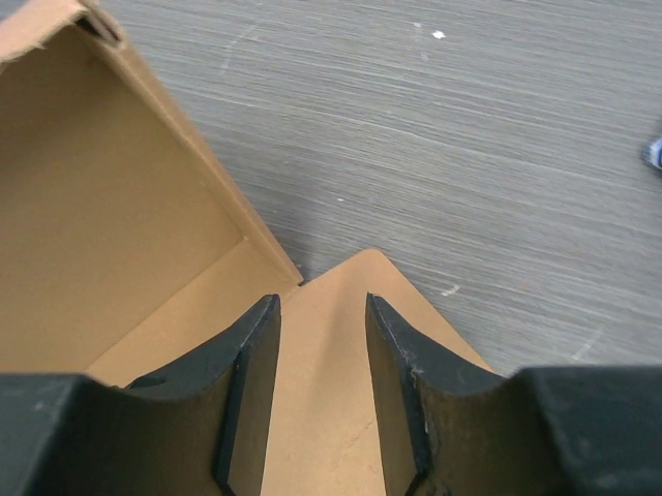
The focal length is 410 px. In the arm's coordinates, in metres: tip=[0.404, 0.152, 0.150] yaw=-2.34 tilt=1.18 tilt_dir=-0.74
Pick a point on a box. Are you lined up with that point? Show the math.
Box: pixel (137, 252)
Where the gripper would land if it went straight down: (337, 337)
Gap right in the image ~ -0.113 m
Gap up in the image ~ 0.044 m
Image right, in the arm's axes = (cos(yaw), sin(yaw)) = (cos(-2.34), sin(-2.34)) = (-0.696, -0.718)
Image up, in the arm's axes = (-sin(yaw), cos(yaw)) = (0.718, -0.696)
Move = gap right * image right + gap up * image up = -0.113 * (-0.696, -0.718) + 0.044 * (0.718, -0.696) = (0.110, 0.051) m
Goal = tip + move = (0.404, 0.152) + (0.110, 0.051) = (0.514, 0.203) m
Length of the move = sqrt(0.110**2 + 0.051**2) = 0.121 m
Lined up (within 0.02 m)? 0.121 >= 0.02, so no
